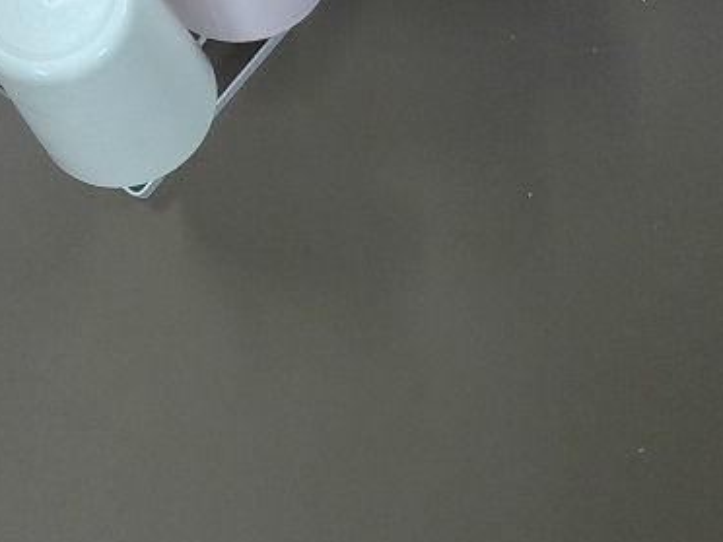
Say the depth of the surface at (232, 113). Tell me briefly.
The depth is 44.0 cm.
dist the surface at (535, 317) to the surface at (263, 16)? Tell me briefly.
approx 19.5 cm
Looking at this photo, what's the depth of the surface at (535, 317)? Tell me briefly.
Maybe 44.0 cm.
